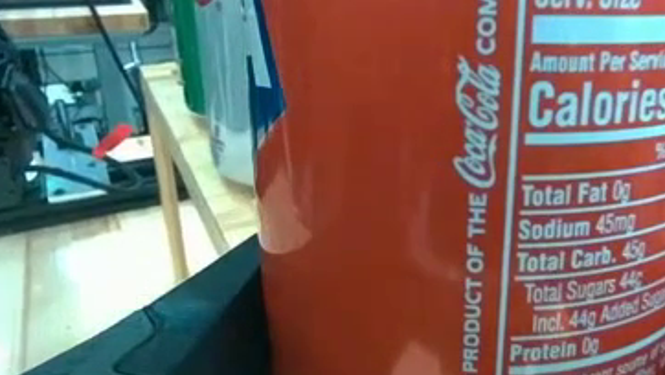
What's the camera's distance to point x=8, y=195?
Around 53.9 cm
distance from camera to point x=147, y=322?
Around 7.6 cm
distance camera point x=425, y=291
Around 6.5 cm
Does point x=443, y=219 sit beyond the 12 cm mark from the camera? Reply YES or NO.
NO
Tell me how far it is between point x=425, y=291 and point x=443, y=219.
Around 0.9 cm
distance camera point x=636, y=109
Around 5.7 cm
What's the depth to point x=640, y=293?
Around 6.6 cm
